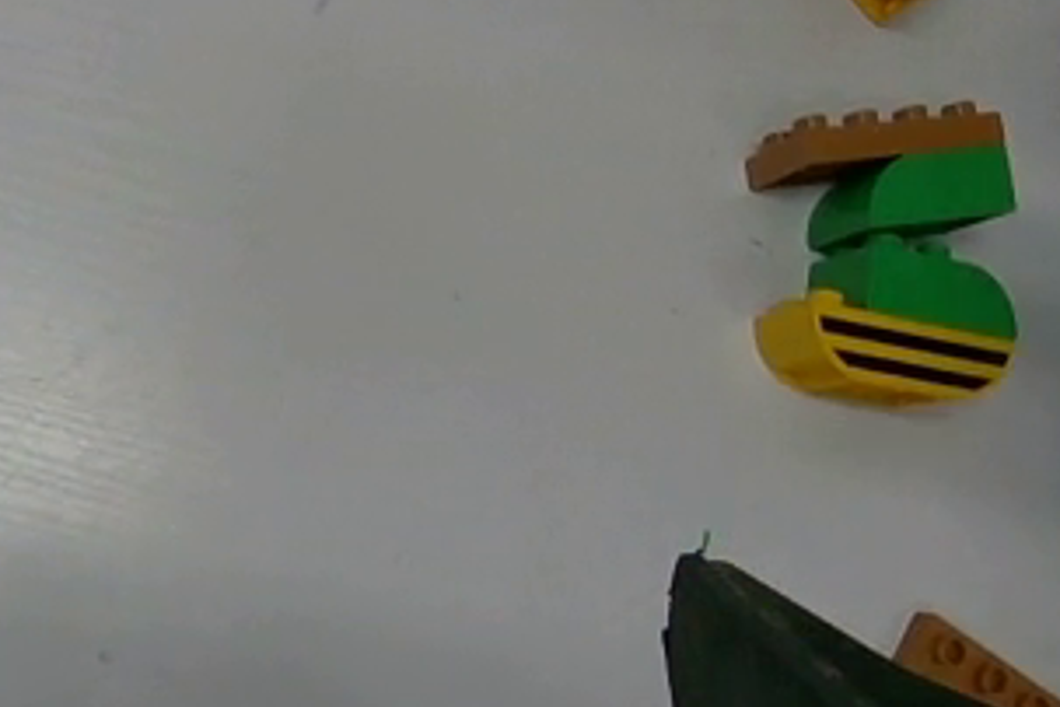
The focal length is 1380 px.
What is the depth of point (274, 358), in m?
0.360
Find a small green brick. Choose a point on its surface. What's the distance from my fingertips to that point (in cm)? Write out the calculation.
Where the fingertips would meet: pixel (286, 579), depth: about 14.9 cm
Small green brick: pixel (928, 194), depth: about 37.2 cm
Forward = object depth - fingertip depth = 37.2 - 14.9 = 22.3 cm
Right of the fingertips: about 16.5 cm
Down from the fingertips: about -7.9 cm
Straight-line distance = sqrt(forward^2 + right^2 + down^2) = sqrt(22.3^2 + 16.5^2 + (-7.9)^2) = 28.8 cm
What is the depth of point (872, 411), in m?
0.399
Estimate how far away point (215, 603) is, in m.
0.352
